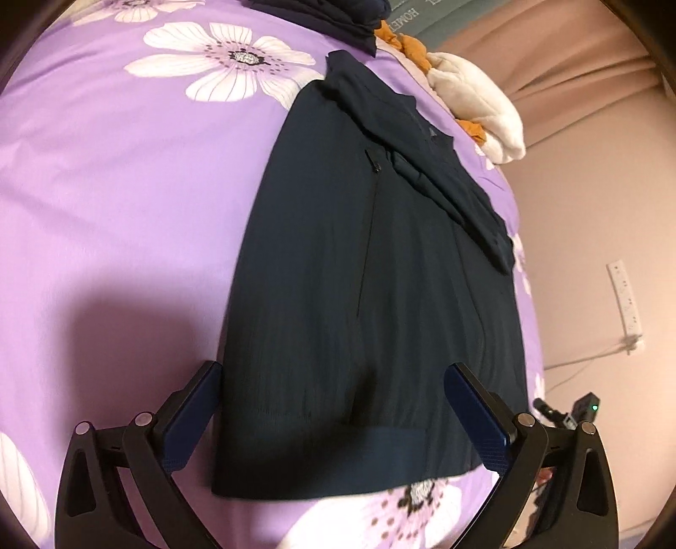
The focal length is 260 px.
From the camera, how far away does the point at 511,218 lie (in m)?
0.73

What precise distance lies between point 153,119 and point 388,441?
0.848ft

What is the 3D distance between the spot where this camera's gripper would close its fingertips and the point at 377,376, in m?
0.04

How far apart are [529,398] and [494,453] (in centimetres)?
54.3

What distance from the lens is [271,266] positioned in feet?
0.44

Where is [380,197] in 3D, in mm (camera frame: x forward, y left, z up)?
(228, -40, 85)

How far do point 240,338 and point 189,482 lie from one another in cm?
7.3

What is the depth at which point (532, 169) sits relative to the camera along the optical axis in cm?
109.4

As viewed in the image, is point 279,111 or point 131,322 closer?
point 131,322

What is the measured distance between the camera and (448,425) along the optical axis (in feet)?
0.60

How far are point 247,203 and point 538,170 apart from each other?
1658 millimetres

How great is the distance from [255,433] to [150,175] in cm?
14.3

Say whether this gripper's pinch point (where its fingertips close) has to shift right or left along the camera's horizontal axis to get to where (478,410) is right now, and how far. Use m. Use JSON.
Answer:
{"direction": "right", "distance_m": 0.051}

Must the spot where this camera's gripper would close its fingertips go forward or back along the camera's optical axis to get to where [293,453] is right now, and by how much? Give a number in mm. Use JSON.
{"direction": "back", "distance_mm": 30}

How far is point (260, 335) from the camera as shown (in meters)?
0.12

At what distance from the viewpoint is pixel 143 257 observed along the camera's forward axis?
0.319 ft

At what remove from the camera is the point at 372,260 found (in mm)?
187

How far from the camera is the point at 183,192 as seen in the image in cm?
11.8

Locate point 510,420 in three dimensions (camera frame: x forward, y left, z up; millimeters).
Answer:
(64, -57, -43)

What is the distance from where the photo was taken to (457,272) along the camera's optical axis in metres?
0.28

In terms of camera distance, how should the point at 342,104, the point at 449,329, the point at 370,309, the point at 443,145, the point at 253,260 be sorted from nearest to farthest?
1. the point at 253,260
2. the point at 370,309
3. the point at 449,329
4. the point at 342,104
5. the point at 443,145

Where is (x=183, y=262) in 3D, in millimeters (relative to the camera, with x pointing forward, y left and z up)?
(110, 74, 13)

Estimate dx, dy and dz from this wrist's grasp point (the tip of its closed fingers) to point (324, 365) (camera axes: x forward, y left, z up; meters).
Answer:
(0.000, 0.006, -0.004)

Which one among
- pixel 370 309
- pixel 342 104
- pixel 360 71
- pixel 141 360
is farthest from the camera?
pixel 360 71

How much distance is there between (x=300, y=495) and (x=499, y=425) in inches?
3.57
